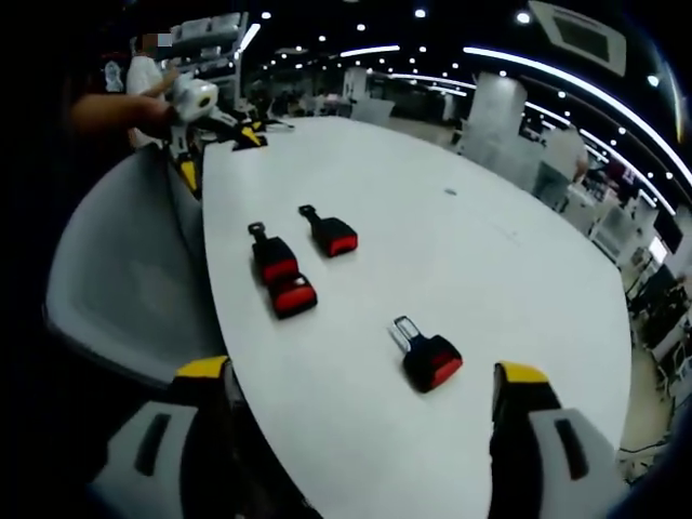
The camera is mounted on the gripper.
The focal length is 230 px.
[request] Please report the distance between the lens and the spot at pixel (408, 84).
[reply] It's 3.991 m away.
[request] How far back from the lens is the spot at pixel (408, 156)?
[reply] Estimated at 0.846 m.
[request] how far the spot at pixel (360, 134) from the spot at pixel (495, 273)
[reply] They're about 1.070 m apart.
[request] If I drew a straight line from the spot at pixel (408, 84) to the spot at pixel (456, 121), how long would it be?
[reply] Just about 1.446 m.
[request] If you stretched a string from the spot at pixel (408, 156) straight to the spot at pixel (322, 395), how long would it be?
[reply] I'd say 0.906 m.
